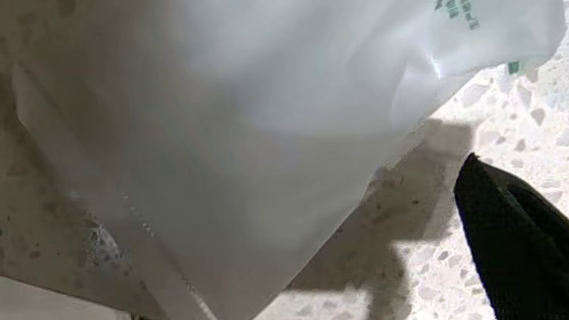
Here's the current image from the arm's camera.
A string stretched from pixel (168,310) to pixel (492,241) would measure 7.2 cm.
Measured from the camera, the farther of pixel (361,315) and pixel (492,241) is pixel (361,315).
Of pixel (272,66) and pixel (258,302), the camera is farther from pixel (258,302).
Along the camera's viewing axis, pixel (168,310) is 14.9 cm out.
